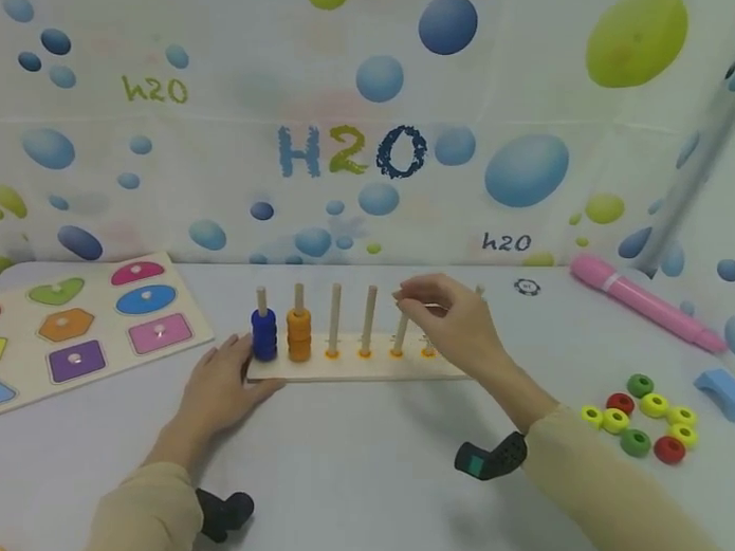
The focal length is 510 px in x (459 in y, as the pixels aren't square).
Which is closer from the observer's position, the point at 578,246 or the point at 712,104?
the point at 712,104

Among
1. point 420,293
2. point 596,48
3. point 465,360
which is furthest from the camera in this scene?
point 596,48

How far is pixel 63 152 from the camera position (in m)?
0.62

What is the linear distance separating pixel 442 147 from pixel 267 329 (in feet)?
1.15

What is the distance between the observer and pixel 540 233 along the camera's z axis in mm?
803

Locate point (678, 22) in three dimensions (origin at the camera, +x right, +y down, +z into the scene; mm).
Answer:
(369, -333, 588)

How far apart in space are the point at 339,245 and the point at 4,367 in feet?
1.51

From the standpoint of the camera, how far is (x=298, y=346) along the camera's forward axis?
0.62m

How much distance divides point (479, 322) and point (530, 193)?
35.1cm

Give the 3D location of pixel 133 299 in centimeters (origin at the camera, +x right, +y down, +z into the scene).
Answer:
(-32.0, 3.6, 69.1)

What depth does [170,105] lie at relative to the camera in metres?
0.61

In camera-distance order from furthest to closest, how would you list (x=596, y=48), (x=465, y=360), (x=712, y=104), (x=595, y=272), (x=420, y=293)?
(x=595, y=272)
(x=712, y=104)
(x=596, y=48)
(x=420, y=293)
(x=465, y=360)

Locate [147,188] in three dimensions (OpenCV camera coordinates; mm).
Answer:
(-305, -134, 691)

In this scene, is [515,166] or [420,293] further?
[515,166]

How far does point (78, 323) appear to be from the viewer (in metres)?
0.65

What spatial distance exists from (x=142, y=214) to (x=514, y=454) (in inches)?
23.29

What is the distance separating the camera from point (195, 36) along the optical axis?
54.9cm

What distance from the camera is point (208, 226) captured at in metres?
0.75

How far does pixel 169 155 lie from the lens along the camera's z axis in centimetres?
66.0

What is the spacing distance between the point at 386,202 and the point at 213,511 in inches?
18.82

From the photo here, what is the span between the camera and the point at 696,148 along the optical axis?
73.3 cm

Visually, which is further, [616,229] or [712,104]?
[616,229]

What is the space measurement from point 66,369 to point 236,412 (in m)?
0.22
